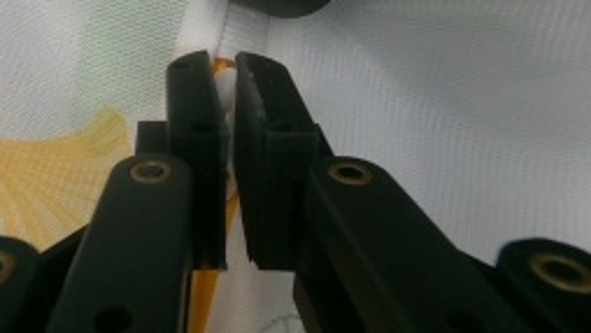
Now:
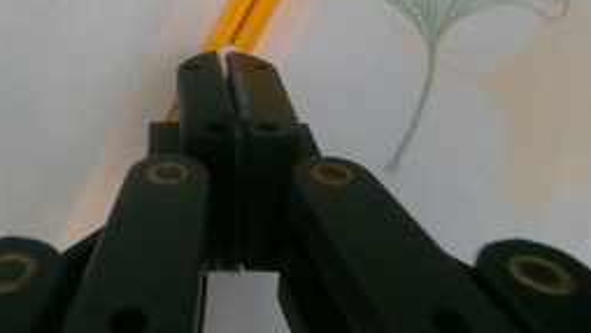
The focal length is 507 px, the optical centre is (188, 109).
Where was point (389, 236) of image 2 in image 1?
on the gripper
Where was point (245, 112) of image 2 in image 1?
on the gripper
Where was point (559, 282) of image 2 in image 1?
on the gripper
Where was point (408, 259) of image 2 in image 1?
on the gripper
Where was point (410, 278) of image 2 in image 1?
on the gripper
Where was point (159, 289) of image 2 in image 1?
on the gripper
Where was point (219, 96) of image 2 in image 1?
on the gripper
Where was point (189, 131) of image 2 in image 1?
on the gripper
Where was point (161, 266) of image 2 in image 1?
on the gripper
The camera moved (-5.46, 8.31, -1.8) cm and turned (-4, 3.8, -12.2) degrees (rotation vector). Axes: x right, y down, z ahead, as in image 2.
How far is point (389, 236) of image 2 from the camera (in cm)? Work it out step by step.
In image 1: it moves with the camera, so can't triangulate
Estimated depth ≈ 5.7 cm
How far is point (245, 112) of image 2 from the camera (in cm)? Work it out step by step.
In image 1: it moves with the camera, so can't triangulate
Estimated depth ≈ 8.2 cm
